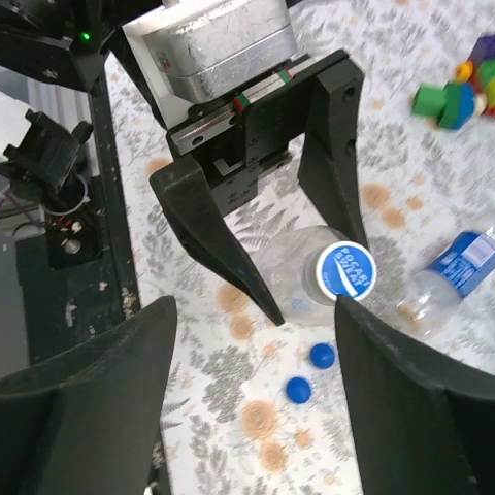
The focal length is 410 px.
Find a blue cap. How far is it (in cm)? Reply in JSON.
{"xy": [298, 389], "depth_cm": 45.9}
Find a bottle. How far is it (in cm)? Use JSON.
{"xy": [310, 265], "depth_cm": 19.7}
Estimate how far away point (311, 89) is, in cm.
19.6
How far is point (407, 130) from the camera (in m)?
0.595
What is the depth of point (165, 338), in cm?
13.3
